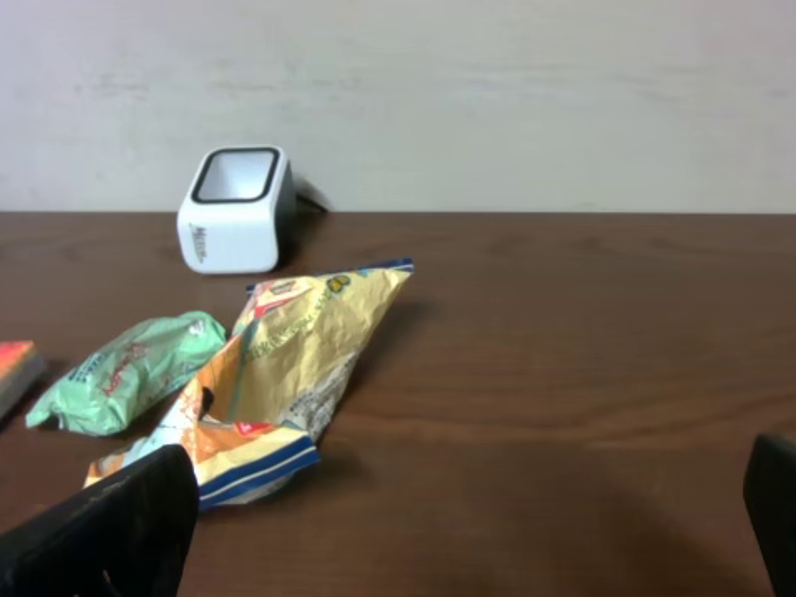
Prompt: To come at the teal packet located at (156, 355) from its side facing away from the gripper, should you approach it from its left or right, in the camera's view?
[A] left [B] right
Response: [A]

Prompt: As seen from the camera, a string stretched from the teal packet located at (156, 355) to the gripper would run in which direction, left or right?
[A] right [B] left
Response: [A]

